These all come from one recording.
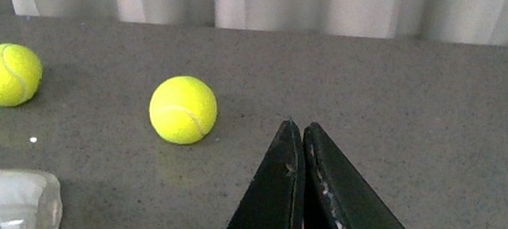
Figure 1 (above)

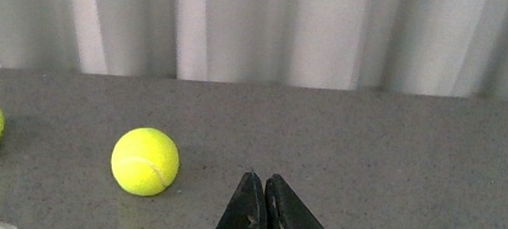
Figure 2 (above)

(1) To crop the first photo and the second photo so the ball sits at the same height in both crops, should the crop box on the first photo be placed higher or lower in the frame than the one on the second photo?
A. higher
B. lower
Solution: A
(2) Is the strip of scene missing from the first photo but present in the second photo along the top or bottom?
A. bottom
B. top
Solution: B
